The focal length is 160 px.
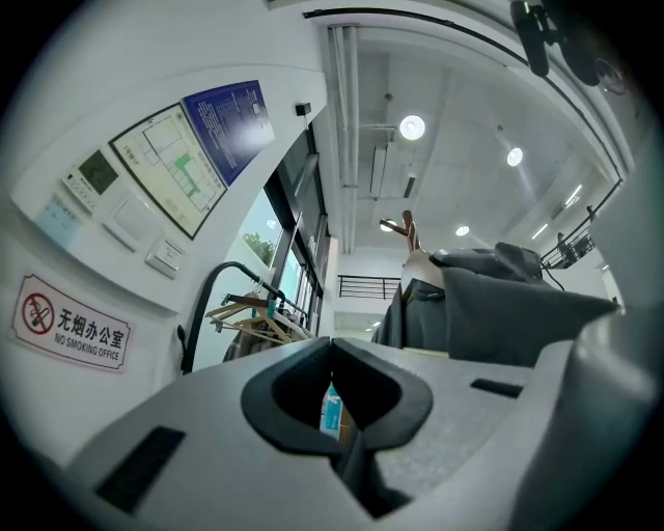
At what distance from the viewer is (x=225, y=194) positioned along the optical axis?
0.419m

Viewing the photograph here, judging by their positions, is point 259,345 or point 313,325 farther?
point 313,325

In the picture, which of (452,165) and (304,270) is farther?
(452,165)

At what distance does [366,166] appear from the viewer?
11.156 feet

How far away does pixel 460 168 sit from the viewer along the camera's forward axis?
2848mm

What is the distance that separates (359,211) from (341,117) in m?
2.651

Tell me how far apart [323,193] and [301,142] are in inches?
51.77

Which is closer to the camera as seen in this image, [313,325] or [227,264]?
[227,264]

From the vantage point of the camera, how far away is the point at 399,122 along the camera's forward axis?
2408 millimetres

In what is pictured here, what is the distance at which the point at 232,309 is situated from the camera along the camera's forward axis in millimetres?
566

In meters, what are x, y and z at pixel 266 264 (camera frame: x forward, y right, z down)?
(1.421, -0.615, 0.019)

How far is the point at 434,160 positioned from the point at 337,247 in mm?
3370

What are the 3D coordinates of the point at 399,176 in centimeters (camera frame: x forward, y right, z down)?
(343.0, 170.9, -214.6)

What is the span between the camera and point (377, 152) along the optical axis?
118.51 inches

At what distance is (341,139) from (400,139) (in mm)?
1342

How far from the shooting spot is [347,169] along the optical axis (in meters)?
3.062

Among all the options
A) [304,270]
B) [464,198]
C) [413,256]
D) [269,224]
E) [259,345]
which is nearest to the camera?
[413,256]

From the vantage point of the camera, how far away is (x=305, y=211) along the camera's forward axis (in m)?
2.754

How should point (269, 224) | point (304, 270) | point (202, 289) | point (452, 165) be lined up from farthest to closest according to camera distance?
point (452, 165)
point (304, 270)
point (269, 224)
point (202, 289)

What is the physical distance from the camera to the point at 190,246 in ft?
1.037

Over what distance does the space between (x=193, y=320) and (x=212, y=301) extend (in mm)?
290

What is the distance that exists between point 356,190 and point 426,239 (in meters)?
3.295

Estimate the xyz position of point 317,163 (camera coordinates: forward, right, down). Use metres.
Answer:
(2.749, -0.256, -1.944)
